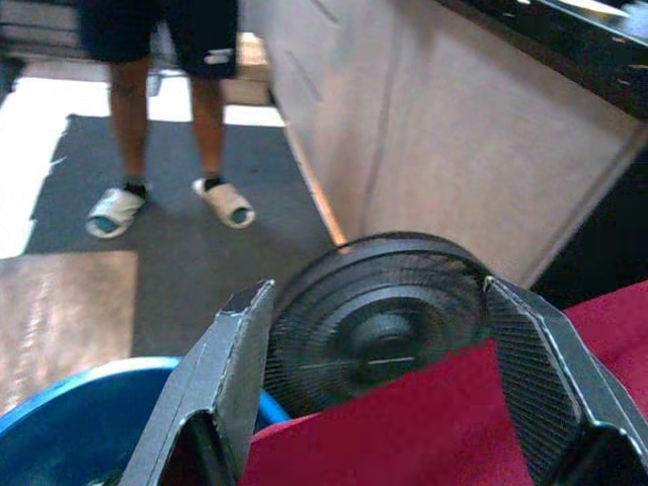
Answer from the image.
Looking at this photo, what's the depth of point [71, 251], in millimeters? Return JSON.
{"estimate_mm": 1060}
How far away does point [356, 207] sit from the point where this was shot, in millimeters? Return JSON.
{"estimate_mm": 1154}
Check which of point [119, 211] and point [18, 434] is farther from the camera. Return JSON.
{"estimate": "point [119, 211]"}
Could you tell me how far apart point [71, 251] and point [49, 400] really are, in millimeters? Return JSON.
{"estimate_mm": 781}
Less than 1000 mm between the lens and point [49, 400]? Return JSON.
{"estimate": true}
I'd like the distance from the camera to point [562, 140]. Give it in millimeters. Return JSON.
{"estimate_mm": 542}
